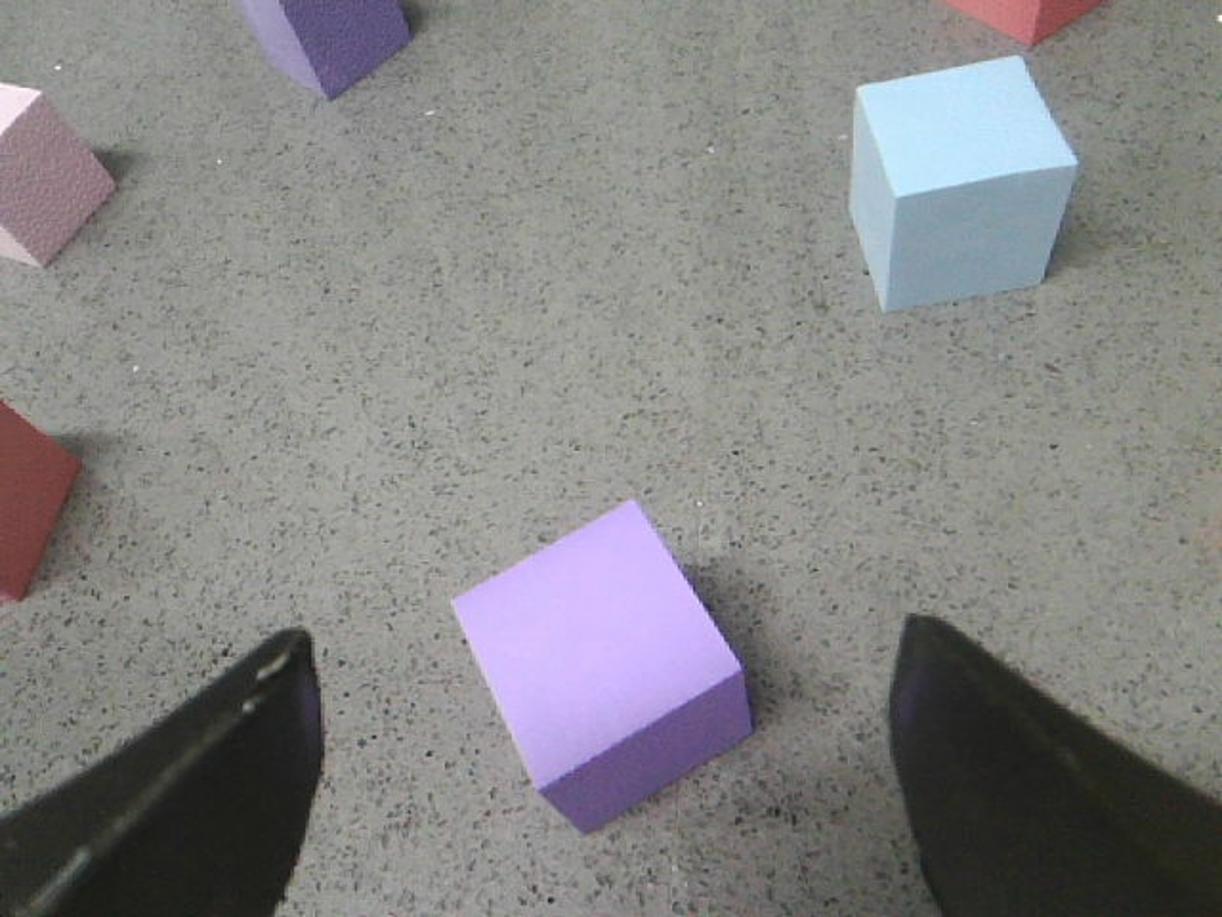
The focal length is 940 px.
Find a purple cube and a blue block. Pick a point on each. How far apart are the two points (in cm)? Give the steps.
Purple cube: pixel (613, 677), depth ≈ 24.8 cm
Blue block: pixel (965, 167), depth ≈ 32.4 cm
Difference in the image plane ≈ 19.7 cm
Depth difference = 32.4 − 24.8 = 7.6 cm
Distance = √(difference in the image plane² + depth difference²) = √(19.7² + 7.6²) = 21.1 cm
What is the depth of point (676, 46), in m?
0.478
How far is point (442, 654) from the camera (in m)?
0.324
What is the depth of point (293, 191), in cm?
46.7
